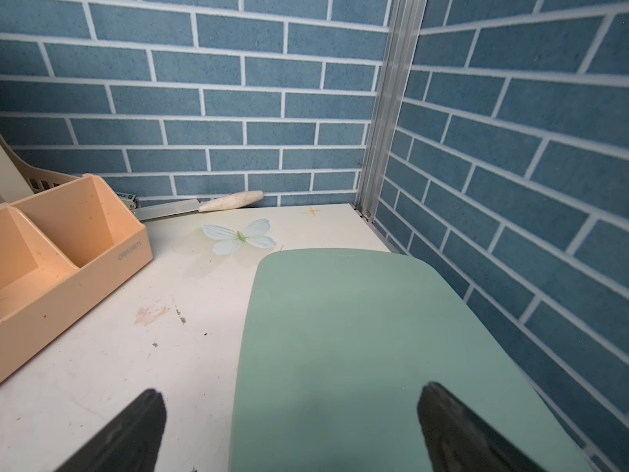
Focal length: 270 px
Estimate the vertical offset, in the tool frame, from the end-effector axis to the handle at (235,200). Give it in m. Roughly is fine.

0.06 down

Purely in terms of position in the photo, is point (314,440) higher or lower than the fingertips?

lower

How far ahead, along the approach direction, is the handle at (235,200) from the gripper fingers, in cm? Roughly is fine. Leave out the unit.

38

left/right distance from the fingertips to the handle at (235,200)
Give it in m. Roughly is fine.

0.09 left

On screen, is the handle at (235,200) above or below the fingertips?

above

